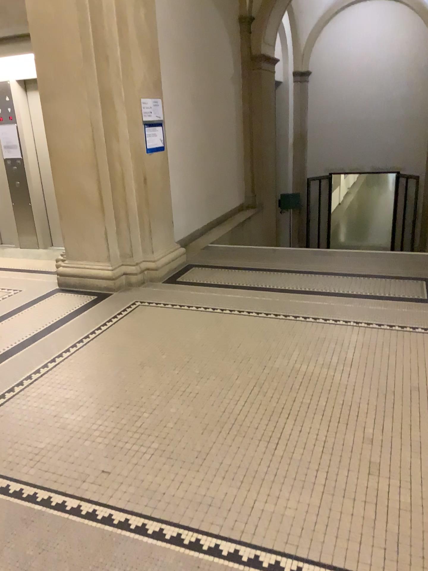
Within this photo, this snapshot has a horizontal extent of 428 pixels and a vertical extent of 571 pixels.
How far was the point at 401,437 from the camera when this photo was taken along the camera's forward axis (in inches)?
94.3

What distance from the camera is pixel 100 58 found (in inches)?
171

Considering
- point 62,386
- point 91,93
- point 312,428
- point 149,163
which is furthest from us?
point 149,163

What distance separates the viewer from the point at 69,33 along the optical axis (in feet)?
13.7

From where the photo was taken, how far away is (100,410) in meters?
2.77

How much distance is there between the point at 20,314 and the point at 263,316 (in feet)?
7.15

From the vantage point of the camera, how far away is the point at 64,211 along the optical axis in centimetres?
478

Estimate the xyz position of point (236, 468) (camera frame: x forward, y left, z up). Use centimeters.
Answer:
(225, -11, -90)

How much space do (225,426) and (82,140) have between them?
122 inches

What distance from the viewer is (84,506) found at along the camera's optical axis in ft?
6.80

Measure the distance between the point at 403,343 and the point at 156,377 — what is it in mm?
1761

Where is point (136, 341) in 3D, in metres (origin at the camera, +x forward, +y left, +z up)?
(3.65, 0.59, -0.48)

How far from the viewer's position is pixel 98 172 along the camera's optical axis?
4.58 m

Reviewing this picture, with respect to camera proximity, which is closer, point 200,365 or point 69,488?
point 69,488

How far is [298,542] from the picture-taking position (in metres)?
1.84

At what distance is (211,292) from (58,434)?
2.25m

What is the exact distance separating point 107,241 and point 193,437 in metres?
2.85

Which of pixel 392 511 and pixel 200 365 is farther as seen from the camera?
pixel 200 365

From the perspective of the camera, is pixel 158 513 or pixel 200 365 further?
pixel 200 365

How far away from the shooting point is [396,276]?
468cm

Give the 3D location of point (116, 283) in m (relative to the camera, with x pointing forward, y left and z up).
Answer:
(4.93, 1.01, -0.04)

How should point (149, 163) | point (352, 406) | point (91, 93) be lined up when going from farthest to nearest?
1. point (149, 163)
2. point (91, 93)
3. point (352, 406)

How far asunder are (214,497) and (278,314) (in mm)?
2082
